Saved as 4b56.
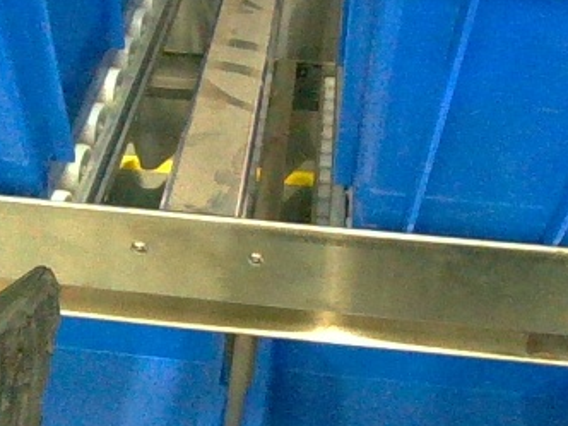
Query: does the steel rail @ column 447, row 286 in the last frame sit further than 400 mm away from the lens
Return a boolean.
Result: false
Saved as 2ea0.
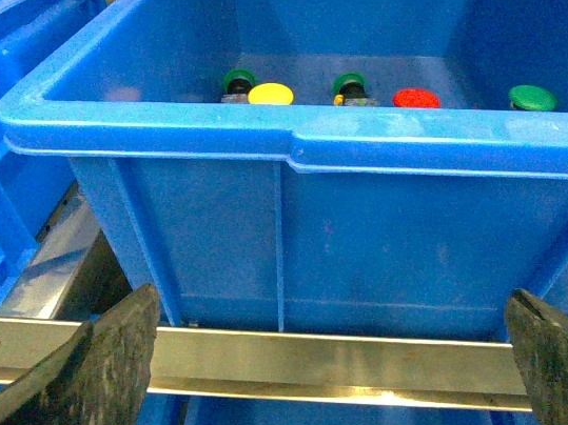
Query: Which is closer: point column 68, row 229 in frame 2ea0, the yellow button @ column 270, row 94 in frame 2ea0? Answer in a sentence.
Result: In the comparison between point column 68, row 229 in frame 2ea0 and the yellow button @ column 270, row 94 in frame 2ea0, the closer to the camera is point column 68, row 229 in frame 2ea0.
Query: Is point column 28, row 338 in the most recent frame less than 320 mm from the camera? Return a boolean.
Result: true
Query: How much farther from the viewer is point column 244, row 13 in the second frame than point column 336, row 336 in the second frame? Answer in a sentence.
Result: The range offset of point column 244, row 13 in the second frame beyond point column 336, row 336 in the second frame is 305 mm.
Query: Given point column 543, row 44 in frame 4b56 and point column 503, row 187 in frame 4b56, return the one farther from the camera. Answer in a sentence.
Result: Of point column 543, row 44 in frame 4b56 and point column 503, row 187 in frame 4b56, the one with the larger depth is point column 503, row 187 in frame 4b56.
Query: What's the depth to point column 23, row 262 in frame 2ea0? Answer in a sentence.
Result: Along the camera's viewing axis, point column 23, row 262 in frame 2ea0 is 284 mm out.
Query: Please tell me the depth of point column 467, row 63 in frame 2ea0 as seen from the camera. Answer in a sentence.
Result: Point column 467, row 63 in frame 2ea0 has a depth from the camera of 527 mm.
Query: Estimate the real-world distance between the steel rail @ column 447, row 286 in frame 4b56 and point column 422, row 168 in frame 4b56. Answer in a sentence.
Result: The vector from the steel rail @ column 447, row 286 in frame 4b56 to point column 422, row 168 in frame 4b56 has a length of 58 mm.
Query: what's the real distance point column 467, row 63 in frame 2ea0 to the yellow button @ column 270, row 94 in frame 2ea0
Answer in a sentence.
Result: The estimated distance from the yellow button @ column 270, row 94 in frame 2ea0 to point column 467, row 63 in frame 2ea0 is 277 mm.
